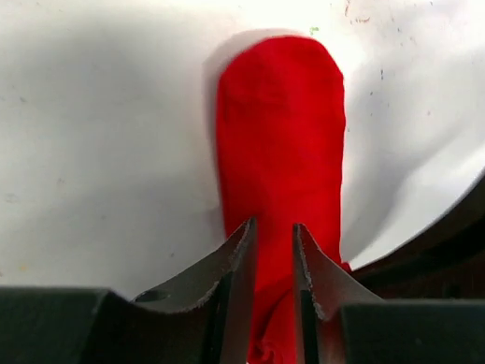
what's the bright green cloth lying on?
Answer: the cloth is red, not green; it's on a pale speckled surface.
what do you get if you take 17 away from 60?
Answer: 60 minus 17 is 43.
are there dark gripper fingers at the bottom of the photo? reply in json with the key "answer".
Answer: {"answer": "yes"}
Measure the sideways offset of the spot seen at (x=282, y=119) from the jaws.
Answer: 2 millimetres to the right
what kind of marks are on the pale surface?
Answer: it has small dark specks scattered across it.
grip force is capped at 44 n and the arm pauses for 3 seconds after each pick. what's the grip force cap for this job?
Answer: the grip force is capped at 44 n.
